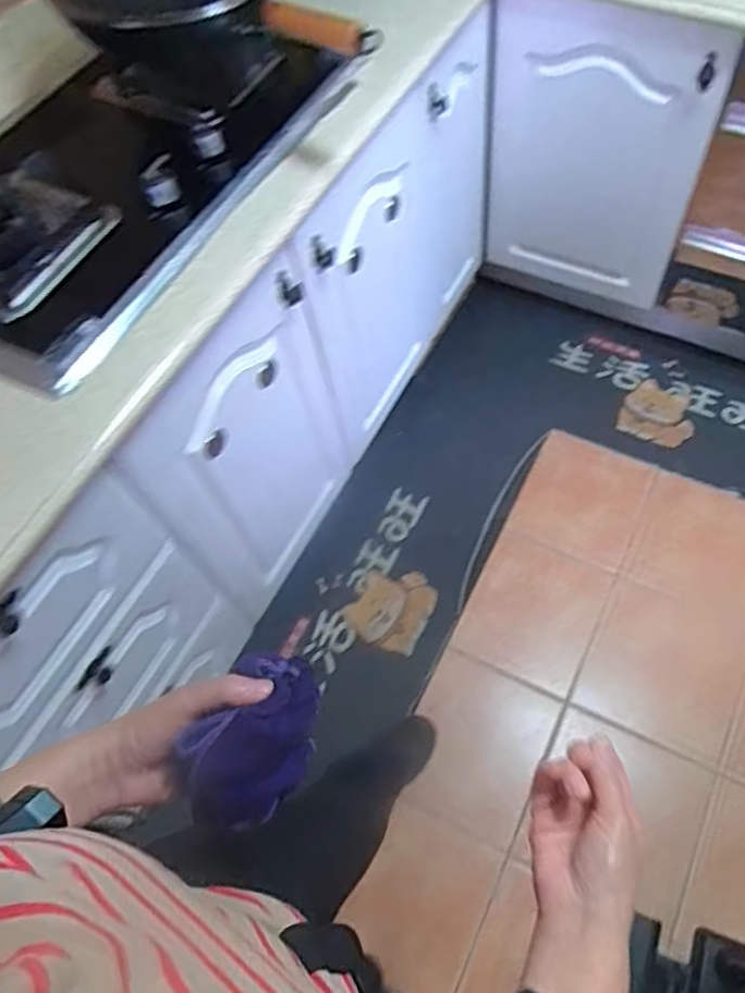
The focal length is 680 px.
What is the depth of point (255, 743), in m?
0.427
